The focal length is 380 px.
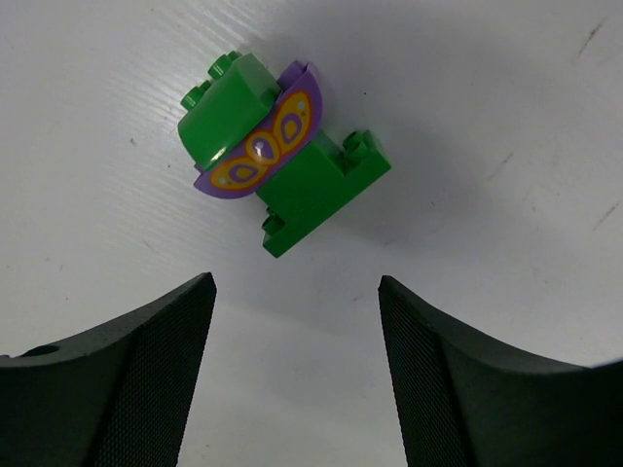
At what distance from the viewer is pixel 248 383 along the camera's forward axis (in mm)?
259

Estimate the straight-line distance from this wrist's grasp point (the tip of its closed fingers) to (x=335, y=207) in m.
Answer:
0.034

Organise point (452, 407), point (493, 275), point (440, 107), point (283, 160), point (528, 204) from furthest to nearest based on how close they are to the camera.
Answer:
1. point (493, 275)
2. point (528, 204)
3. point (440, 107)
4. point (283, 160)
5. point (452, 407)

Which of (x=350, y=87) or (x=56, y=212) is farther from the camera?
(x=56, y=212)

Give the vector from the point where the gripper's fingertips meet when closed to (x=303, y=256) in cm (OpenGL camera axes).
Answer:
(0.2, 0.7, -5.5)

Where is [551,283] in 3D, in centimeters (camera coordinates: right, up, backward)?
(13.4, -2.6, -20.9)

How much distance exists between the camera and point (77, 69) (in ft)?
0.527

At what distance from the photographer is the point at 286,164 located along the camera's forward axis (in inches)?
5.74

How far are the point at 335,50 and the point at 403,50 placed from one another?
0.028 metres

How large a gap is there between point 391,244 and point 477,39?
3.91 inches

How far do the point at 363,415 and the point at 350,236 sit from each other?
0.150 m

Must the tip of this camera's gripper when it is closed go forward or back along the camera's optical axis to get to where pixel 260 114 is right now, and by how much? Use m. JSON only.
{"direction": "back", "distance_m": 0.026}

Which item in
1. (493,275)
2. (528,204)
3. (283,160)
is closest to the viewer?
(283,160)

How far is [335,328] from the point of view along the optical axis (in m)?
0.230

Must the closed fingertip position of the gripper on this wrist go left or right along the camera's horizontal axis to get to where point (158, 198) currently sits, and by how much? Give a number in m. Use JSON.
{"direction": "left", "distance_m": 0.070}

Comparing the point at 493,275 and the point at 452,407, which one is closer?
the point at 452,407

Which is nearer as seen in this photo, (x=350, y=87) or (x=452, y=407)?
(x=452, y=407)

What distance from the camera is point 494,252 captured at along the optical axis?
0.656 ft

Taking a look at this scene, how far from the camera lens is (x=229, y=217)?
19.4 centimetres

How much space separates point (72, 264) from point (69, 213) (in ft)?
0.109

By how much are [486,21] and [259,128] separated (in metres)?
0.099

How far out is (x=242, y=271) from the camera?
0.693ft

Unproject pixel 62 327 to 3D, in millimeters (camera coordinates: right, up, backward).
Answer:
(-156, -58, -238)

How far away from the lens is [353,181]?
150 mm

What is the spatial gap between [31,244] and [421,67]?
21.8 centimetres

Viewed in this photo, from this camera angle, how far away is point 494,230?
19.3 centimetres

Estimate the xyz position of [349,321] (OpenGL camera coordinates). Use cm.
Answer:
(2.4, -5.1, -22.7)
